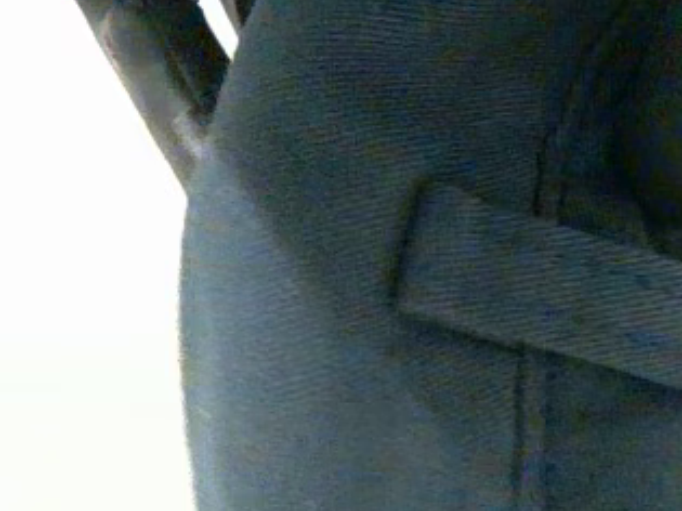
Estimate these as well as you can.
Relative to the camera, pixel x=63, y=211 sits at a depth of 49.0 cm.
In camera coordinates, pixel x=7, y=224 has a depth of 49.1 cm.
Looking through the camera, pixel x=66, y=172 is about 49.1 cm away.
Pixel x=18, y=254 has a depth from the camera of 49.0 cm.
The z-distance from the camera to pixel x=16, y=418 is 48.6 cm.
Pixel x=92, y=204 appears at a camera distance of 49.0 cm.
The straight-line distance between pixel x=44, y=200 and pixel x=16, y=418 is 11.8 cm.
